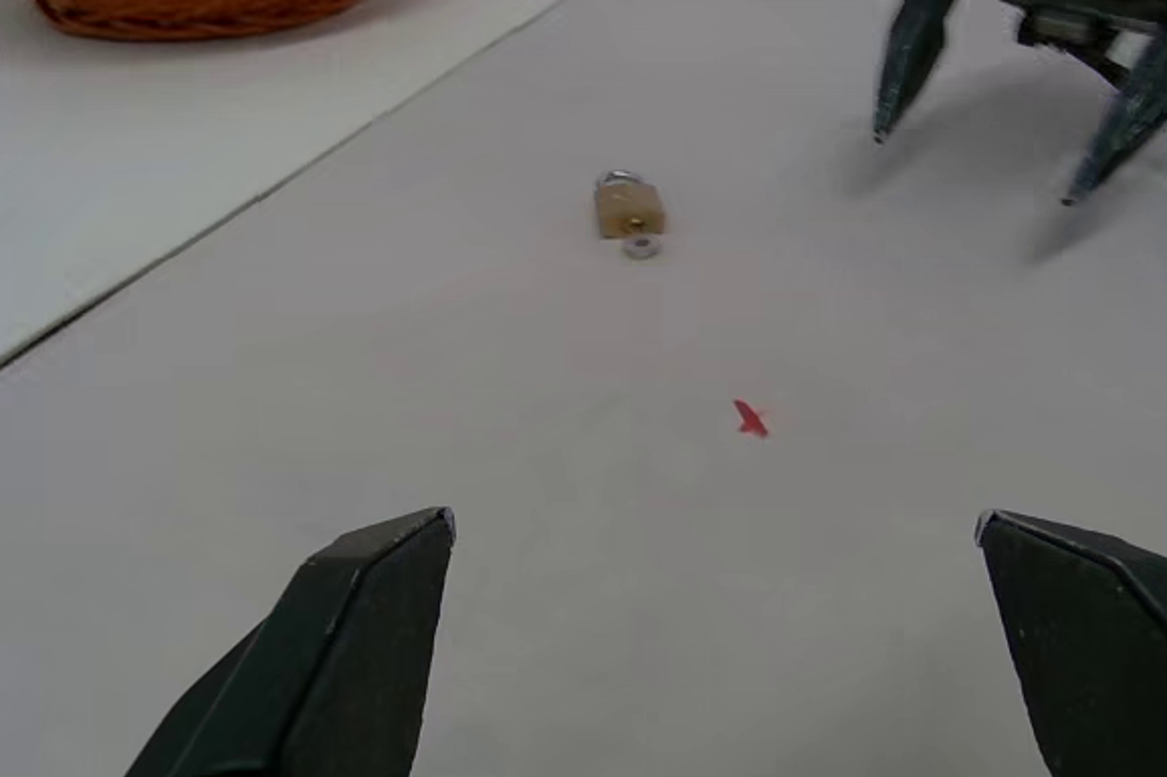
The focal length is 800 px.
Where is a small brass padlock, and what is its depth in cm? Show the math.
Position in the image: (630, 210)
Endpoints: (597, 205), (661, 200)
Apparent span = sqrt((661 - 597)^2 + (205 - 200)^2) = 64 px
True span ≈ 2.3 cm
Distance from the camera = focal length * true span / apparent span = 800 * 2.3 / 64 = 28.7 cm
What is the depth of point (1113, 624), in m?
0.074
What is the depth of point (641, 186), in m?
0.288
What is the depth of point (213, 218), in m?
0.310
